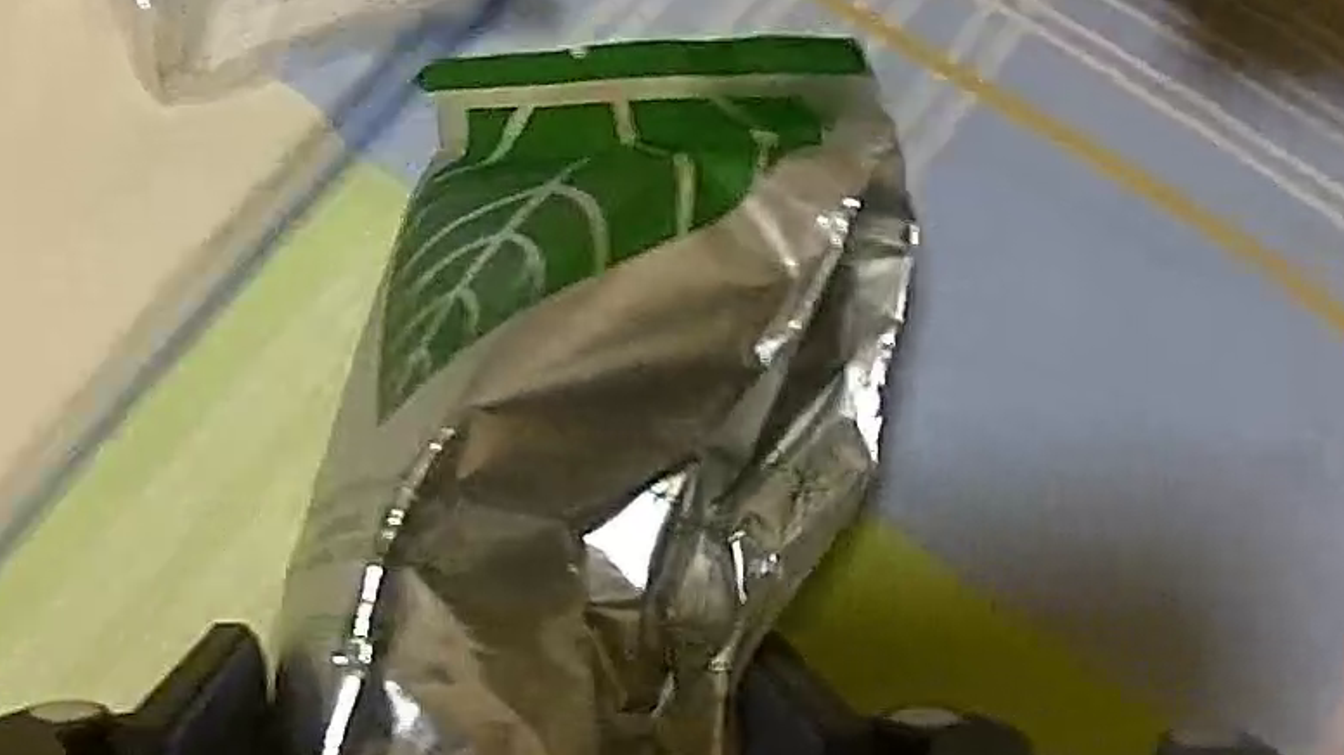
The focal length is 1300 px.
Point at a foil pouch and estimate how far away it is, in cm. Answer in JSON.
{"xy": [610, 416], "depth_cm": 13.3}
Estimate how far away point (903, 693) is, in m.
0.164
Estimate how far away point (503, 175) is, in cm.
14.9
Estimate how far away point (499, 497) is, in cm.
13.0
